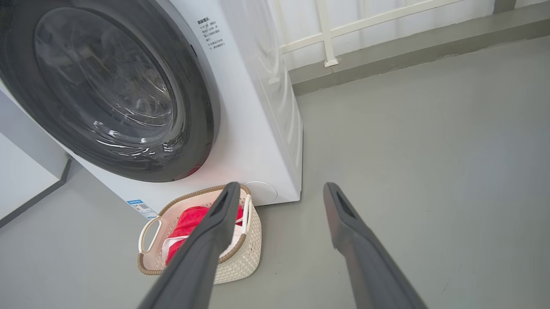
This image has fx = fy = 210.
depth reading for the point at (249, 92): 41.1 centimetres
depth reading for the point at (176, 239): 53.0 centimetres
depth reading for the white railing at (325, 39): 109.4 centimetres
depth reading for the point at (438, 193): 50.5 centimetres
depth reading for the point at (321, 182): 66.0 centimetres
